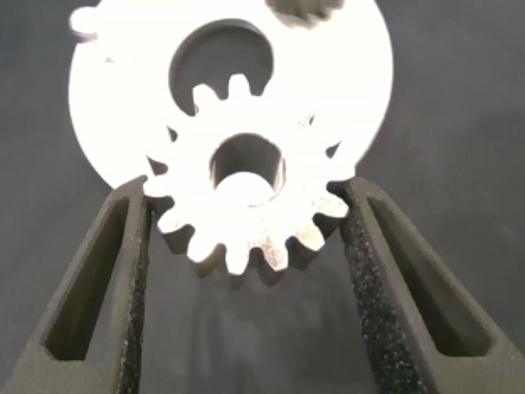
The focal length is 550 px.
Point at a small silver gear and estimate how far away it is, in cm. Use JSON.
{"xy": [249, 140], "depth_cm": 11.2}
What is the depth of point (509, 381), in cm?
7.1
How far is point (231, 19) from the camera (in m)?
0.248
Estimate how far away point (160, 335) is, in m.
0.226
